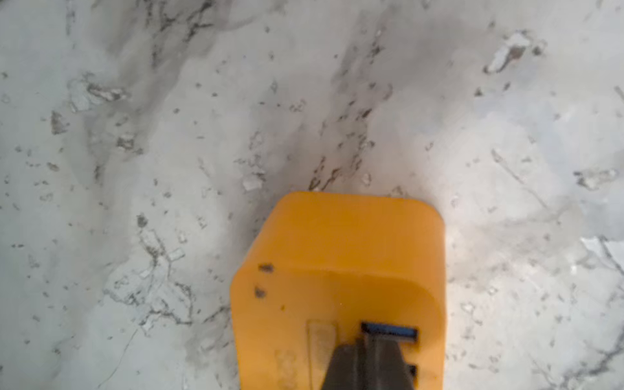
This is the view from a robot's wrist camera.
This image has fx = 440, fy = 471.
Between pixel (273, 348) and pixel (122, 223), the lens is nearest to pixel (273, 348).
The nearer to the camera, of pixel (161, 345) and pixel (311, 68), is pixel (311, 68).
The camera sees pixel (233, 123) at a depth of twelve centimetres.
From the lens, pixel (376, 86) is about eleven centimetres away.
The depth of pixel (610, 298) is twelve centimetres.
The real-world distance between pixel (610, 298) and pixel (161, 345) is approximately fourteen centimetres.
